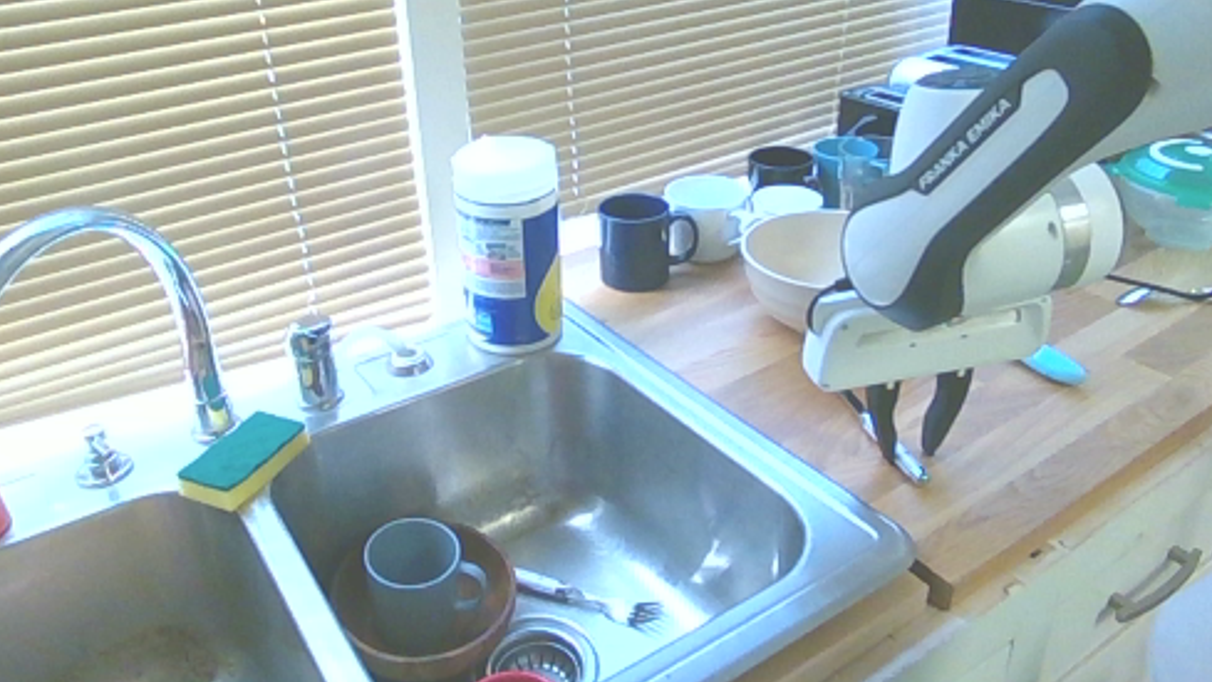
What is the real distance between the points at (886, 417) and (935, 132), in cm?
26.6
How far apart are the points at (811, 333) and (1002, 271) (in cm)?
19.8
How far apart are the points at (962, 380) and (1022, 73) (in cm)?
38.6
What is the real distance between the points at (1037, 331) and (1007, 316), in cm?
3.1
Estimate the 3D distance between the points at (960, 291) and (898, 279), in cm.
3.6
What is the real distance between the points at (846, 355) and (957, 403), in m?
0.131
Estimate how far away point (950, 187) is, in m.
0.558
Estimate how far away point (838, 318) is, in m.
0.755
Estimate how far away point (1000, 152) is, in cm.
52.4
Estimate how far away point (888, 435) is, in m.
0.828
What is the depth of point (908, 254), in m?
0.592
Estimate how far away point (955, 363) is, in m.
0.794
